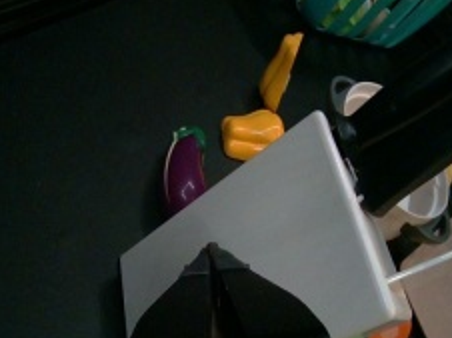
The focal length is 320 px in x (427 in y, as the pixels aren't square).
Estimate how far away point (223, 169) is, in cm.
28.4
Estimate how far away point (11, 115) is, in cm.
23.9
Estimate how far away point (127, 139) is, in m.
0.264
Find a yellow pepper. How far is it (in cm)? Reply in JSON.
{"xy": [245, 139], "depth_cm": 28.7}
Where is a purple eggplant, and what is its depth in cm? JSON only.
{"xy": [185, 183], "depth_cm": 22.6}
